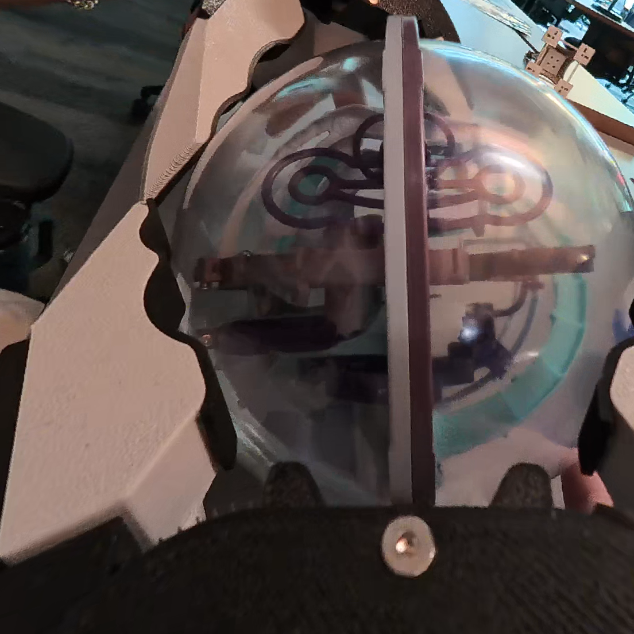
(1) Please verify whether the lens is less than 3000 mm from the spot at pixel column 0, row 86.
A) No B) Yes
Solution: B)
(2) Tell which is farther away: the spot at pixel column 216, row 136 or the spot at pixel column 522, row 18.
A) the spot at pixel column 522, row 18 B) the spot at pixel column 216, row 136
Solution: A)
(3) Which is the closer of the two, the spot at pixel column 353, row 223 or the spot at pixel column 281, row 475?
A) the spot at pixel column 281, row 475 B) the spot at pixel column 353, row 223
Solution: A)
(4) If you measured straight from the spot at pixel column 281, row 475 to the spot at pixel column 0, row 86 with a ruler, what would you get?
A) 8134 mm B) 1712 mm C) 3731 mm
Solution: B)
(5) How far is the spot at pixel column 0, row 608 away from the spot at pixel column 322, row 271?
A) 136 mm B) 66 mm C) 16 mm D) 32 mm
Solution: B)
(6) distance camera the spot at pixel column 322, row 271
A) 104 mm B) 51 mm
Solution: A)
